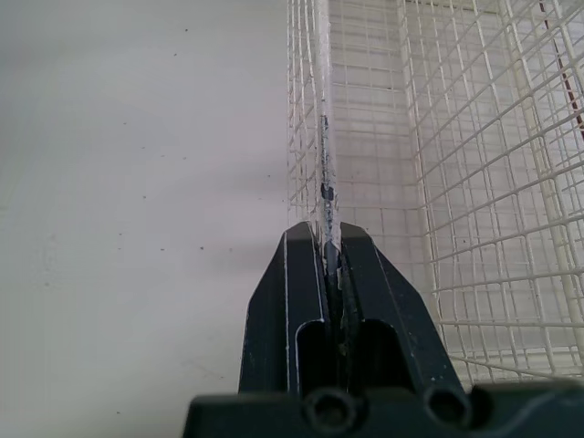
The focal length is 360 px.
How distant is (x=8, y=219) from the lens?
16.7 cm

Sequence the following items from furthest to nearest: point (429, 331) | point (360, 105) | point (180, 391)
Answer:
point (360, 105) > point (180, 391) > point (429, 331)

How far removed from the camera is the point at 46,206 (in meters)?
0.172

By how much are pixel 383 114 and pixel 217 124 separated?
0.101 meters

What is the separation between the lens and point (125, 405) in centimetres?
15.4

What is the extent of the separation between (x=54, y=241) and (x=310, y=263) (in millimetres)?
152

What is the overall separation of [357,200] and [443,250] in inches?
2.21

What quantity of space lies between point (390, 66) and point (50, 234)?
21.7cm

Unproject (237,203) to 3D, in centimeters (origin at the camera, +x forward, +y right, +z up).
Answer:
(18.8, -2.9, 0.8)

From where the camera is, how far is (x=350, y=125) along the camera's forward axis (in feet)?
0.696

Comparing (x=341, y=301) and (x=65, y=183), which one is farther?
(x=65, y=183)

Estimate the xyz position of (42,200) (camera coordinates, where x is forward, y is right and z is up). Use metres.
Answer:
(0.172, -0.122, 0.009)

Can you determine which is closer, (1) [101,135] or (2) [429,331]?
(2) [429,331]

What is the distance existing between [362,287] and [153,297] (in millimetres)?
131

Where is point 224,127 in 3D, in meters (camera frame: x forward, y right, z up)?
(0.198, -0.038, 0.051)

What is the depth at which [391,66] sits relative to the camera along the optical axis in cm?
23.1

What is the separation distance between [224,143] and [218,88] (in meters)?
0.035

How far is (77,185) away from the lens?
0.579 ft

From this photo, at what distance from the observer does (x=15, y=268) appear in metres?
0.162

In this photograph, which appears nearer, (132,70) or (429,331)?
(429,331)

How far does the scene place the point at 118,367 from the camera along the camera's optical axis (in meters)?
0.158

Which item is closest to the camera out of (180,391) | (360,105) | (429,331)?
(429,331)

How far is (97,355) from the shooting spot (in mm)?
158
